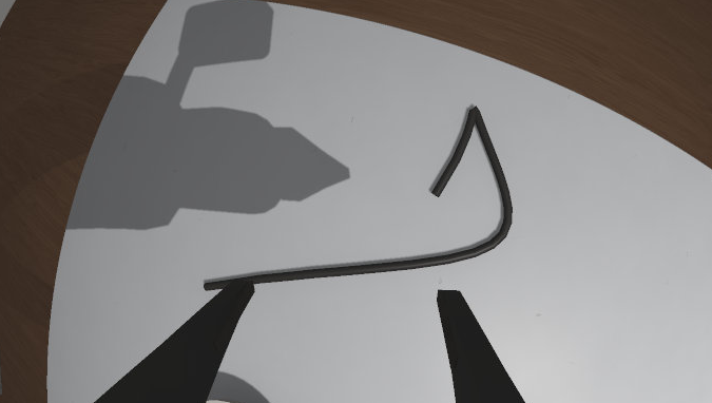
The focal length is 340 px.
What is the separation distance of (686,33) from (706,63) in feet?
0.585

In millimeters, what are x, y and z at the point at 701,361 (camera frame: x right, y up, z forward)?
(326, -157, 179)

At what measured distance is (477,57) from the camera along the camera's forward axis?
0.252 metres

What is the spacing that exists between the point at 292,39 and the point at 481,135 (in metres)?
0.182

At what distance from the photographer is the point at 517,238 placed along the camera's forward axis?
22.8cm

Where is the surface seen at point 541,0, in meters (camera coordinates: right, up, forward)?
(0.727, 0.808, 1.060)

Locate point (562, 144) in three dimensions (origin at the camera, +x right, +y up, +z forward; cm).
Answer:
(16.2, 4.5, 23.2)

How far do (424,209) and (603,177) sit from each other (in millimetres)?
151

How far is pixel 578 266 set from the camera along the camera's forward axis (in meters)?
0.218

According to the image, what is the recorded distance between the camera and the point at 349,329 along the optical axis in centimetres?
23.7

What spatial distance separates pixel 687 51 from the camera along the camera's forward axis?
3.046 feet

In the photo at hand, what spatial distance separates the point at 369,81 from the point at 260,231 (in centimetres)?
14.6

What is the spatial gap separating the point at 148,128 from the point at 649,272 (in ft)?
1.553

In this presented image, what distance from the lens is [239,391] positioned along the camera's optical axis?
242mm

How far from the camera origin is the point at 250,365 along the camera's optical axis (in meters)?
0.244

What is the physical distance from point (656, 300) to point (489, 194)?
0.181 m

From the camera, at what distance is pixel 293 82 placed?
0.272 m

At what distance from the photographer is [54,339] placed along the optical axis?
0.924 ft
